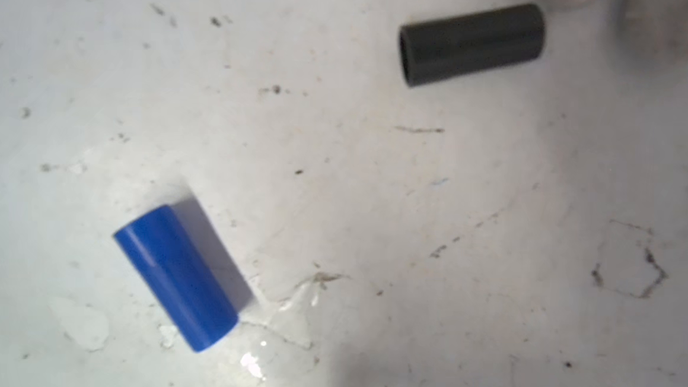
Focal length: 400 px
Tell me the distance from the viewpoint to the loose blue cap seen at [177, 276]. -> 98mm
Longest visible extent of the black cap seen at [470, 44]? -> 36mm
